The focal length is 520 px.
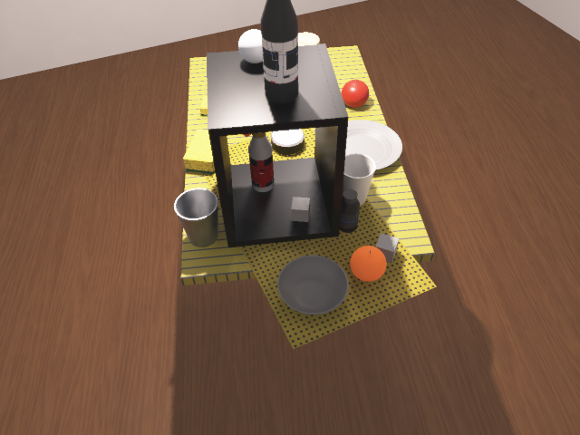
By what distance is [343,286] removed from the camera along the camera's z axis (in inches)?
39.45

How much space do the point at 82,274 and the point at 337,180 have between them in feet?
4.881

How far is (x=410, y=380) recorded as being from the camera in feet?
5.831

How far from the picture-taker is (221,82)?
956 millimetres

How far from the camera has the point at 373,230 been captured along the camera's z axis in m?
1.125

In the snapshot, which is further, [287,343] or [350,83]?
[287,343]

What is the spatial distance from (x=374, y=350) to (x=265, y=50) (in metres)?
1.304

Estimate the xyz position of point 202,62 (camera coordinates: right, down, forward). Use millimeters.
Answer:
(-269, -475, 1590)

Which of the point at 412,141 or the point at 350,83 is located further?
the point at 412,141

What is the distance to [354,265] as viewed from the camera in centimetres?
100.5

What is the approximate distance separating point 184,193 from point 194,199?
30mm

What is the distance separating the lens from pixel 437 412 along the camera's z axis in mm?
1701

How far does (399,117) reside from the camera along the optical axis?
9.032ft

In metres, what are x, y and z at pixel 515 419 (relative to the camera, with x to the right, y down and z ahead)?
(0.733, 0.657, 1.682)

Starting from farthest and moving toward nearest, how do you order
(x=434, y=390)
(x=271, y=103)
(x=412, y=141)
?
(x=412, y=141)
(x=434, y=390)
(x=271, y=103)

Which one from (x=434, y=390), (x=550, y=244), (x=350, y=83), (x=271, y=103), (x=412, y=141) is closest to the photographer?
(x=271, y=103)

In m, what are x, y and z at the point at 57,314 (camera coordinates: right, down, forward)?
(-0.891, 0.370, 1.980)

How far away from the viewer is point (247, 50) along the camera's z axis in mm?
955

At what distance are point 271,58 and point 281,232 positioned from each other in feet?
1.277

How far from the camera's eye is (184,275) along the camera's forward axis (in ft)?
3.463

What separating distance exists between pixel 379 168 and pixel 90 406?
126.7 centimetres

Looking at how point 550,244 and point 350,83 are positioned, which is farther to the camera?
point 550,244

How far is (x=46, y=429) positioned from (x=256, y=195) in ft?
3.784
